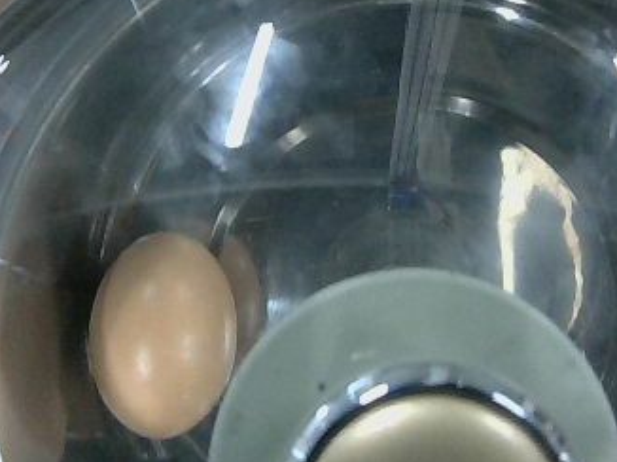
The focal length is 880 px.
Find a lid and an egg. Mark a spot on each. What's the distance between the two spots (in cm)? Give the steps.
Lid: at (504, 53), depth ≈ 25.8 cm
Egg: at (163, 319), depth ≈ 24.5 cm
Difference across the image ≈ 12.3 cm
Depth difference = 25.8 − 24.5 = 1.3 cm
Distance = √(difference across the image² + depth difference²) = √(12.3² + 1.3²) = 12.4 cm
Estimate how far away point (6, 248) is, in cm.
20.6
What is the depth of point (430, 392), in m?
0.128
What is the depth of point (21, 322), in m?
0.213
